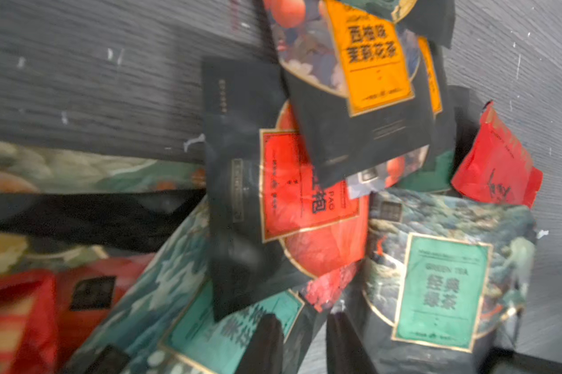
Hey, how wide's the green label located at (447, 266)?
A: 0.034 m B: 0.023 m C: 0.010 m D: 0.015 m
A
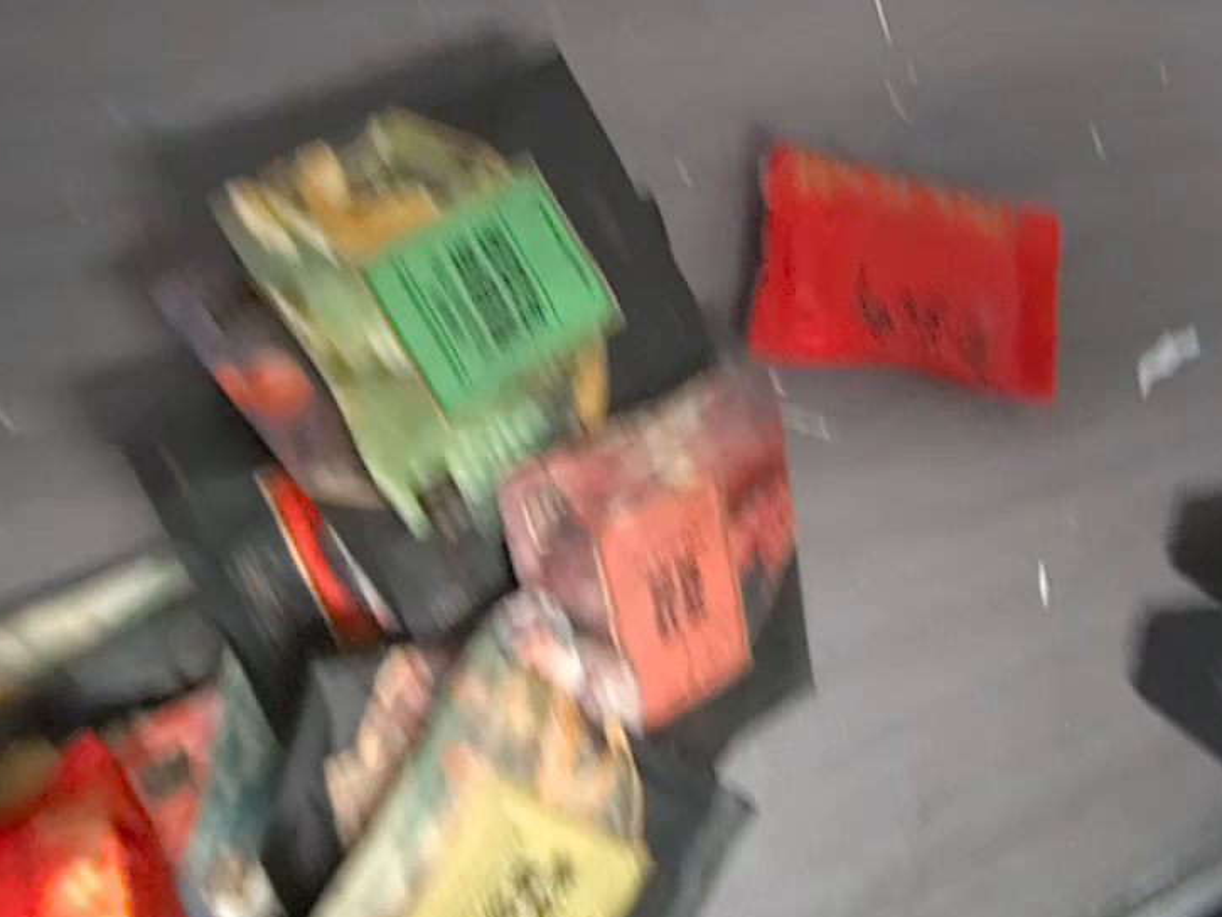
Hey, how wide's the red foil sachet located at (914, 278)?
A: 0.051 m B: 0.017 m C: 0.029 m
A
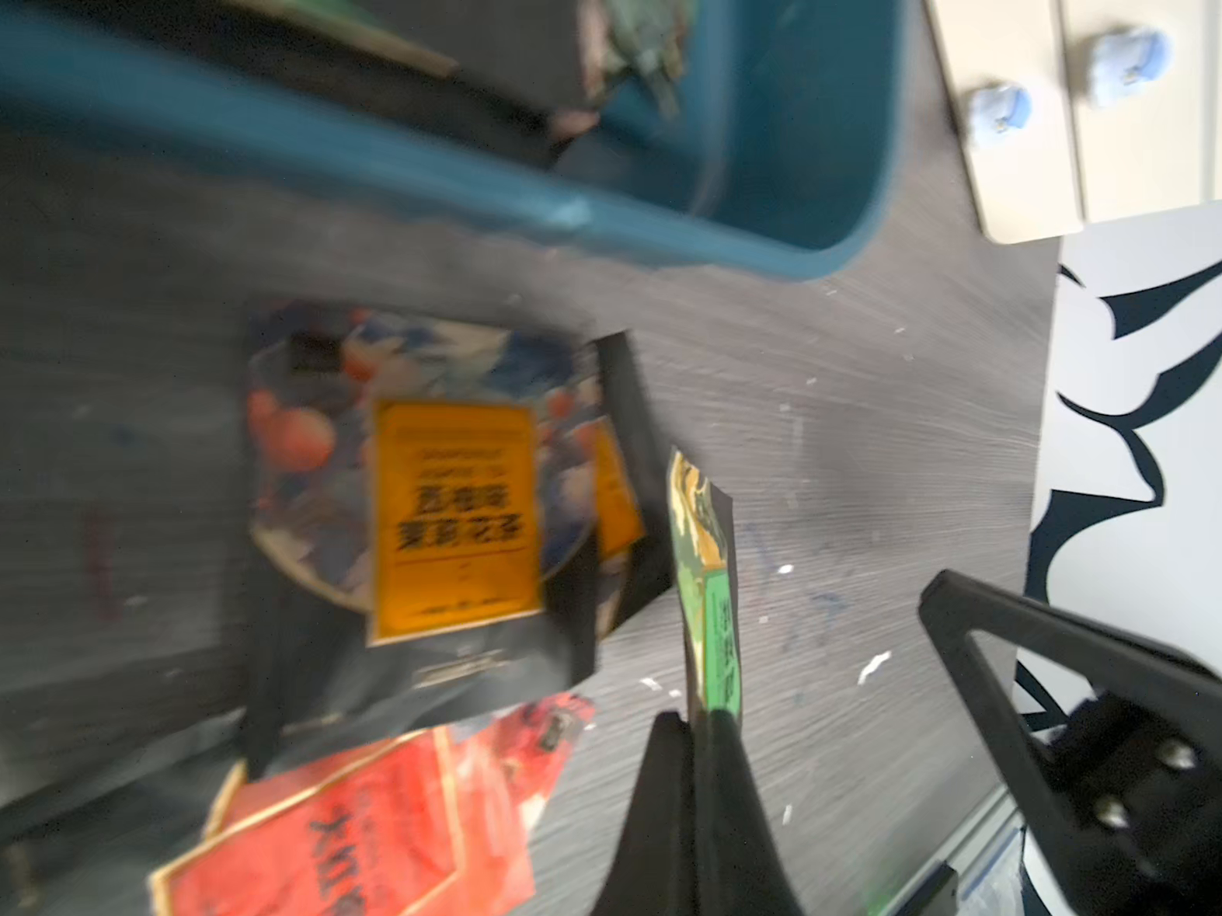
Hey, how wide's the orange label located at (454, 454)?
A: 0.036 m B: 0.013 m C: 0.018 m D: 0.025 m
A
